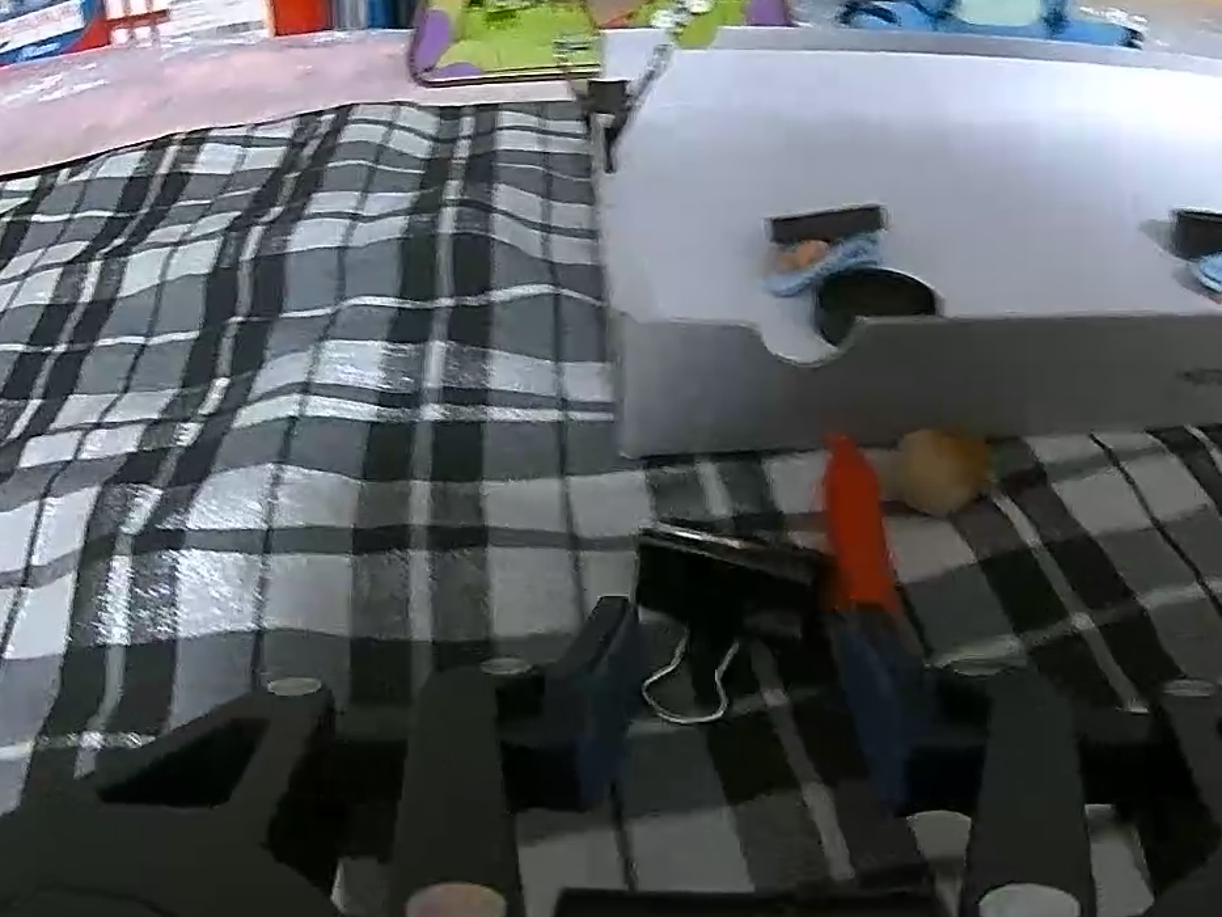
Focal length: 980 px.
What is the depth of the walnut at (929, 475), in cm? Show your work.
True size ≈ 1.7 cm
Endpoints: (921, 513), (939, 432)
Apparent size = √((939 - 921)² + (513 - 432)²) = 83 px
Distance from the camera = focal length · true size / apparent size = 980 · 1.7 / 83 = 20.1 cm
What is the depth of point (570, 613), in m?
0.170
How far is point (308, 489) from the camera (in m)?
0.179
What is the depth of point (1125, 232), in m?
0.309
